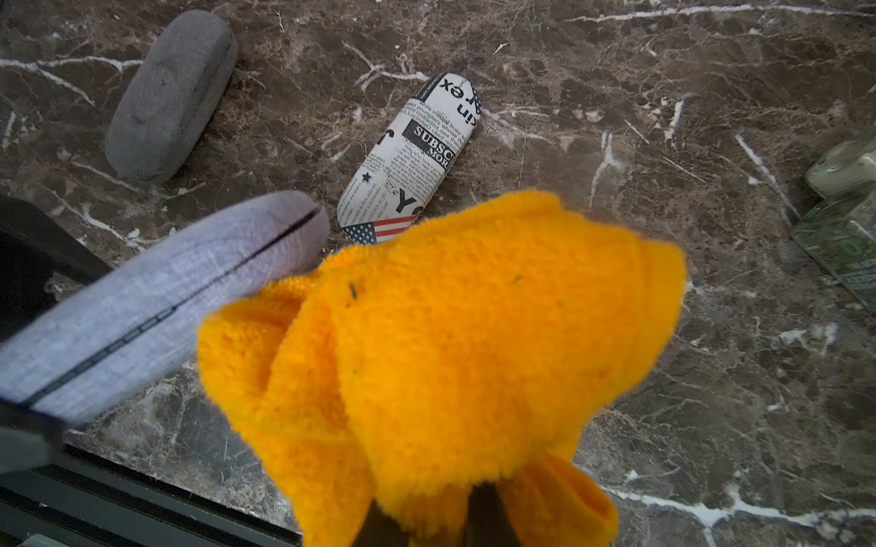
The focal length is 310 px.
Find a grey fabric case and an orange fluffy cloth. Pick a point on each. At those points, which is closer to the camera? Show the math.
Grey fabric case: pixel (171, 97), depth ≈ 27.3 cm
Orange fluffy cloth: pixel (409, 374), depth ≈ 6.4 cm
Compare the depths: 6.4 < 27.3
Answer: orange fluffy cloth
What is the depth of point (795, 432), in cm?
23.8
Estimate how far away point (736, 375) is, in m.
0.246
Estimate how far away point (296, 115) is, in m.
0.301
